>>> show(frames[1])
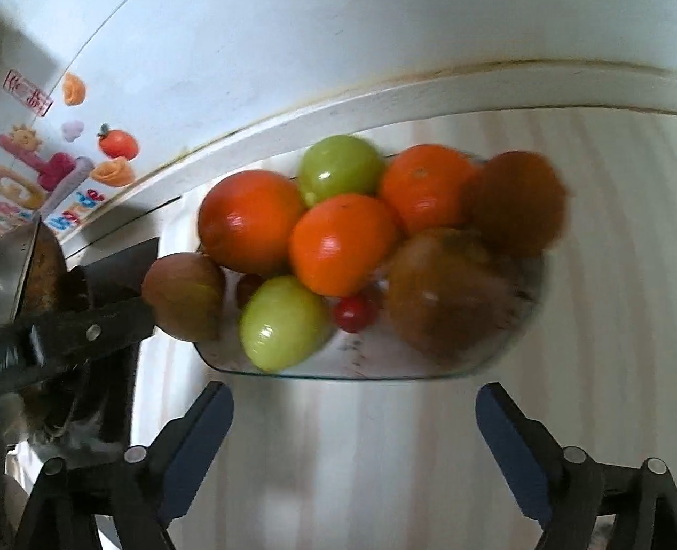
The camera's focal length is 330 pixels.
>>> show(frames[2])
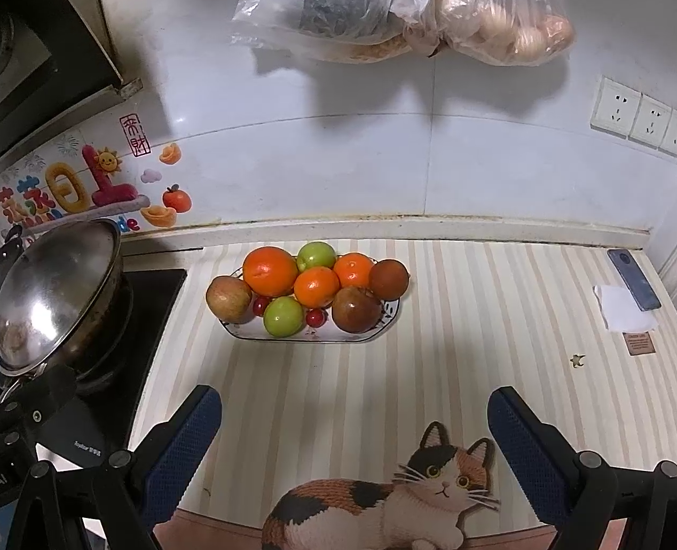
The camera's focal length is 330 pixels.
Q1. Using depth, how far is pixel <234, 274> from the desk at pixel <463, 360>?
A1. 0.395m

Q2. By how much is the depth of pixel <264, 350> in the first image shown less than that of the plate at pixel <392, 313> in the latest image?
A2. 0.262m

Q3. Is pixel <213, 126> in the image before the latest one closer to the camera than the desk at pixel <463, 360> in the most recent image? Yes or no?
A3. yes

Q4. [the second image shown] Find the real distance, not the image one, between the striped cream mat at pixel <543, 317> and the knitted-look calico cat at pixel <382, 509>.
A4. 0.365m

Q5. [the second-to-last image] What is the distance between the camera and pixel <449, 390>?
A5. 0.181m

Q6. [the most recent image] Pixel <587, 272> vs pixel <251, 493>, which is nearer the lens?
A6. pixel <251, 493>

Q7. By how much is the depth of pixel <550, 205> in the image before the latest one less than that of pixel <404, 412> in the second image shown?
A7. 0.247m

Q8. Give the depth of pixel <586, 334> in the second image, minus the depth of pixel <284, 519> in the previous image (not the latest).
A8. 0.220m

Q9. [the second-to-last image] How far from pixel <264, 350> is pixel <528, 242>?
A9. 0.153m

